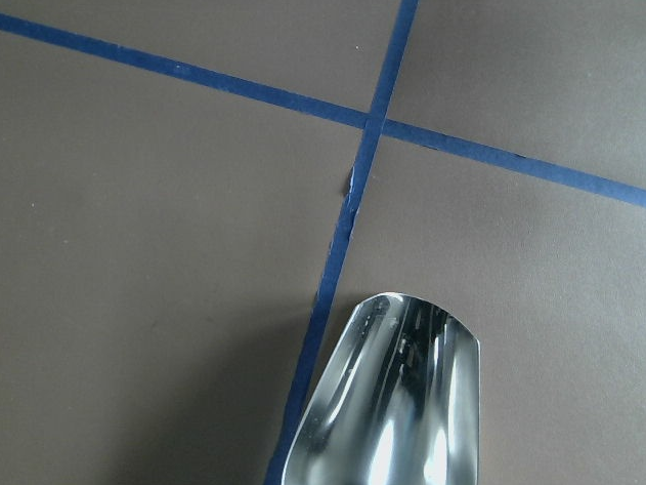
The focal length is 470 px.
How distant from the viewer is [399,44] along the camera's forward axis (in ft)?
0.930

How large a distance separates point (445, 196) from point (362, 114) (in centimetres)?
6.9

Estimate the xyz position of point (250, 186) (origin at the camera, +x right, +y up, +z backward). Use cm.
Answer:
(-4.3, 3.4, -28.2)

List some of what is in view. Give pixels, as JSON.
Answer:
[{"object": "metal scoop", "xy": [388, 405]}]

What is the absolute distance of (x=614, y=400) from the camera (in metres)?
0.275

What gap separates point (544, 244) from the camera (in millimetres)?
278

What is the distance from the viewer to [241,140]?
0.283 metres

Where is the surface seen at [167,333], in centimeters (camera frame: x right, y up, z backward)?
(-9.2, -5.4, -28.1)

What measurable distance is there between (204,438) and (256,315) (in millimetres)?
78

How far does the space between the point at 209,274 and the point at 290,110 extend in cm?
10.9

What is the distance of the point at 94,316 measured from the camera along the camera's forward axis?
0.924 feet

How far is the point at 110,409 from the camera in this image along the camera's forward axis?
0.280 metres

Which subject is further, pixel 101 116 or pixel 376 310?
pixel 101 116

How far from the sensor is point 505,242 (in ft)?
0.915

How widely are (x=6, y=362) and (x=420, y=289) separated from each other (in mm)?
250

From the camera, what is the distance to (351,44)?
0.284m
